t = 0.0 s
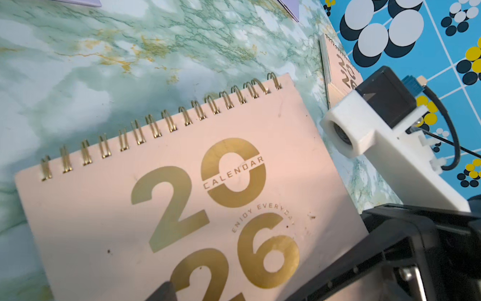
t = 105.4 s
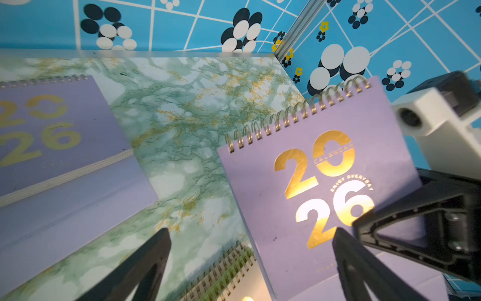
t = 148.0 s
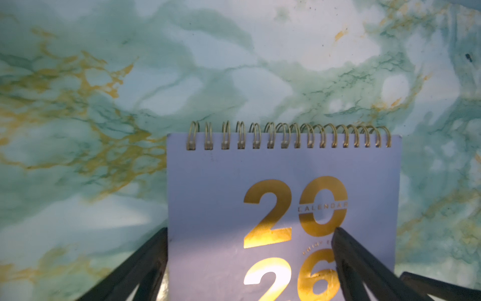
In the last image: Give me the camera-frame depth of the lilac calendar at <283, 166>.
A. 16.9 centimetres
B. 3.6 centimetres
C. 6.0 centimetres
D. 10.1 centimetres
D
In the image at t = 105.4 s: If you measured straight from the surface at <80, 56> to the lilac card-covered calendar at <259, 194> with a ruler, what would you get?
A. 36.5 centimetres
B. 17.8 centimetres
A
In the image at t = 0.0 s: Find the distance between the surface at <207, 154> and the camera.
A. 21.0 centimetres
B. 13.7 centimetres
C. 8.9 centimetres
B
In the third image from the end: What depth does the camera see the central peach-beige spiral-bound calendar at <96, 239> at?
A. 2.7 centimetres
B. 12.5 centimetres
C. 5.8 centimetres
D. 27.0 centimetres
B
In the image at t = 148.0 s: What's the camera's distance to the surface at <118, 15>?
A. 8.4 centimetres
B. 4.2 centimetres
A
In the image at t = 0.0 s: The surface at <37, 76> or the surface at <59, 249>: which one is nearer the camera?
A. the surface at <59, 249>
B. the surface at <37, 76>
A
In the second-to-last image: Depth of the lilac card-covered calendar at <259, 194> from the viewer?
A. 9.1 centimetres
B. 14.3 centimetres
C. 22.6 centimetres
B
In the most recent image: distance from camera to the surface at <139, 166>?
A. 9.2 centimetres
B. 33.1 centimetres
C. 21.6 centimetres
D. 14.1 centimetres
A
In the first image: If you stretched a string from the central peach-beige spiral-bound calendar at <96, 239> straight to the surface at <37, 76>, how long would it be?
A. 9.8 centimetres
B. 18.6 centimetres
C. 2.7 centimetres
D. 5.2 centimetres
A
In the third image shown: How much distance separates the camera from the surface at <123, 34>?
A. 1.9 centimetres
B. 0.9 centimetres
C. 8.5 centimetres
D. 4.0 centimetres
C
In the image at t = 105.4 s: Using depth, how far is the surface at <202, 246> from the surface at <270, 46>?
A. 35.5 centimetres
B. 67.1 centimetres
B
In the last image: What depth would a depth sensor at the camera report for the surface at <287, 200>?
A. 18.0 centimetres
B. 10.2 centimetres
B
